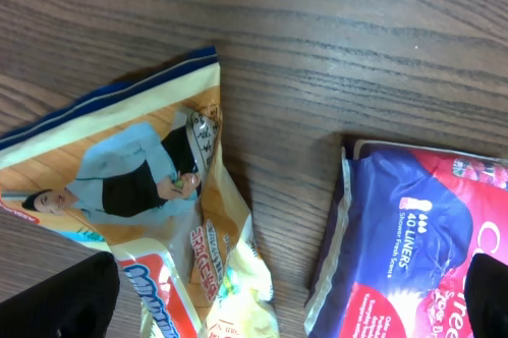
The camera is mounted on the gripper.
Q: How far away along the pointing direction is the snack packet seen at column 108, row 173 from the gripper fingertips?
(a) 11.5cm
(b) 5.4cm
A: b
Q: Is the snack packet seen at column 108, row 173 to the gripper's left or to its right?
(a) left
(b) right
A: a
